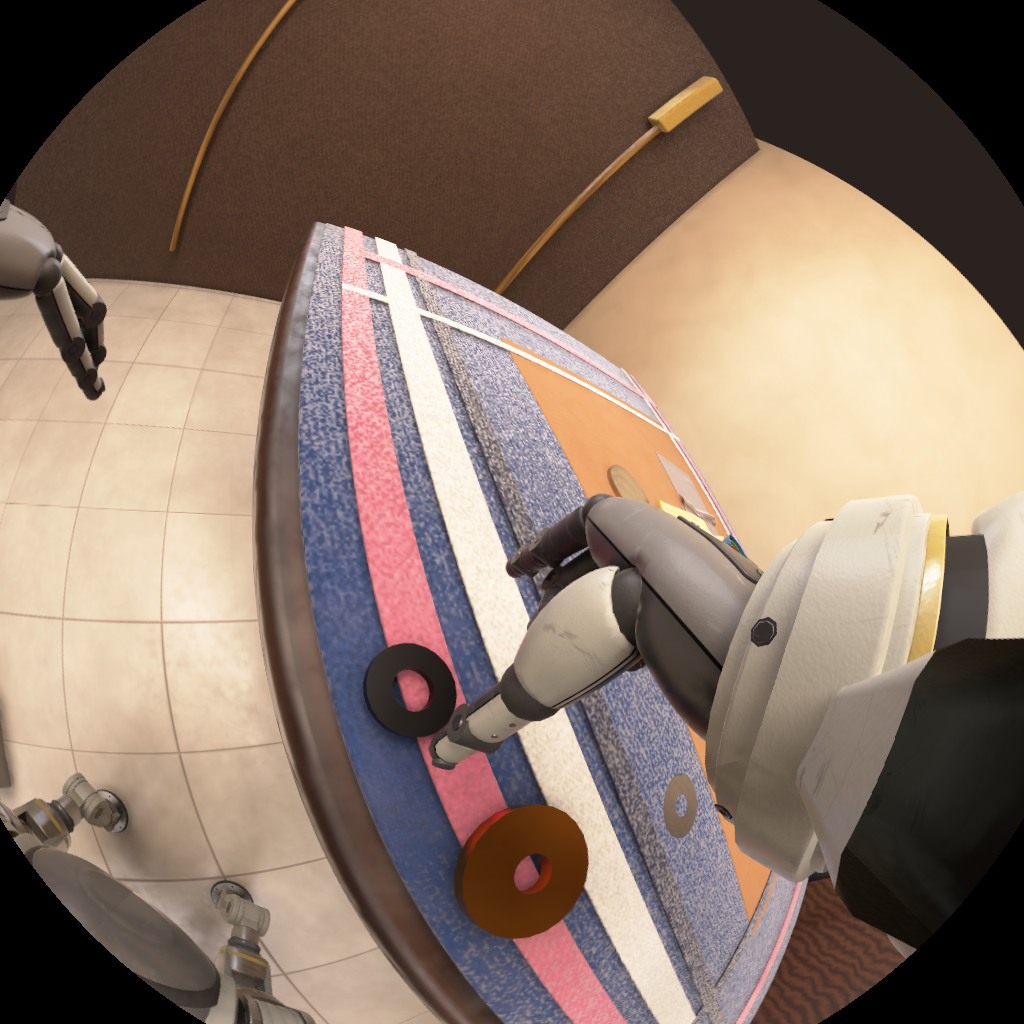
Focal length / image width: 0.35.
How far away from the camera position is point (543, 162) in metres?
1.115

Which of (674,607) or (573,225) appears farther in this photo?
(573,225)

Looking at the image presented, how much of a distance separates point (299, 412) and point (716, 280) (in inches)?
81.33

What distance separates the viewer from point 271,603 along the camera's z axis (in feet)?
0.565

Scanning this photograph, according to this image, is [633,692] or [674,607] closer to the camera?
[674,607]

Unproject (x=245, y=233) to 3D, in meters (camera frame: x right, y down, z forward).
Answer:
(-1.162, -1.214, 0.915)

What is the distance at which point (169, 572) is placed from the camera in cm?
58.4

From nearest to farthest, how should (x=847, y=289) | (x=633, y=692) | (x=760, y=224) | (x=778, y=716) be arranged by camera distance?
(x=778, y=716) < (x=633, y=692) < (x=847, y=289) < (x=760, y=224)

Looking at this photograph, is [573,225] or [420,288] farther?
[573,225]

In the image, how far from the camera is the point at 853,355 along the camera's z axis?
37.67 inches

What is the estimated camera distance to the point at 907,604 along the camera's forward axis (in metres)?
0.020

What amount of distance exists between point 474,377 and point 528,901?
0.524 m

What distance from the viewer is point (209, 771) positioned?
0.423 metres

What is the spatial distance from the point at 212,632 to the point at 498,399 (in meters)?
0.820

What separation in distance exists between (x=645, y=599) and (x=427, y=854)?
0.645ft

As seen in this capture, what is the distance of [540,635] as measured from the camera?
0.266 ft

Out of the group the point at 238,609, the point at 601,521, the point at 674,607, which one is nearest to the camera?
the point at 674,607

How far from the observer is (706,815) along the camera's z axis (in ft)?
0.866

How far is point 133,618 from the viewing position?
1.529 feet

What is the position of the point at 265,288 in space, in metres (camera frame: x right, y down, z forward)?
(-1.182, -1.072, 1.201)

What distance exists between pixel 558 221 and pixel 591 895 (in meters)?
2.128

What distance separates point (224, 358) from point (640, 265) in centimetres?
222.9

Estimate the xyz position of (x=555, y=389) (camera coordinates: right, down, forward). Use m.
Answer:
(0.076, -0.215, 0.604)
